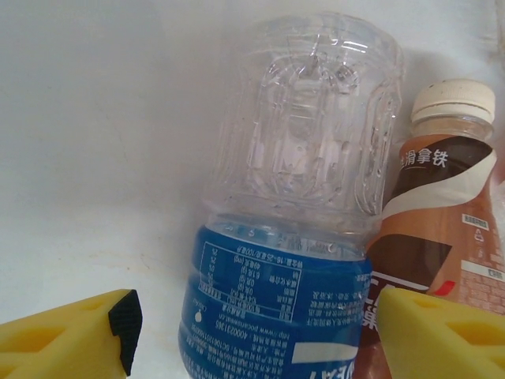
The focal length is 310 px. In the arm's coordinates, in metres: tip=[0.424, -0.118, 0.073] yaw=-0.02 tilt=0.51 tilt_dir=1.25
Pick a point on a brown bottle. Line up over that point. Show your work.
Brown bottle: at (435, 248)
Where the gripper would land: (258, 304)
Offset right in the picture ≈ 0.064 m
Offset up in the picture ≈ 0.014 m
Picture right, in the arm's axes = (cos(yaw), sin(yaw)) = (cos(-0.02), sin(-0.02)) = (1.000, -0.020)
Picture up, in the arm's axes = (-sin(yaw), cos(yaw)) = (0.020, 1.000)
Move = offset right · picture right + offset up · picture up = 0.064 · (1.000, -0.020) + 0.014 · (0.020, 1.000) = (0.064, 0.013) m
New position = tip + move = (0.424, -0.118) + (0.064, 0.013) = (0.488, -0.105) m
Length of the move = √(0.064² + 0.013²) = 0.065 m
Lined up to begin with (within 0.02 m)? 0.065 ≥ 0.02, so no
